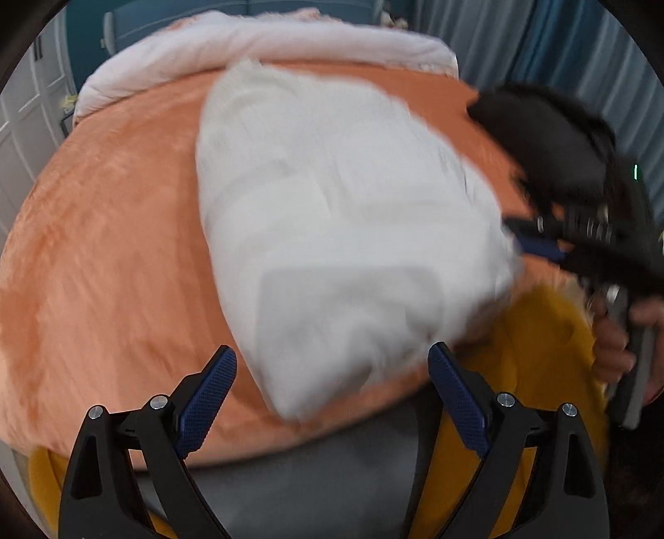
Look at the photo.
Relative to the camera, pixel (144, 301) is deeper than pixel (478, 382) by 12.6cm.
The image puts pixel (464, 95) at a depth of 73.0cm.
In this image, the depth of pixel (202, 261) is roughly 23.4cm.
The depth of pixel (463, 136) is 47.0cm.
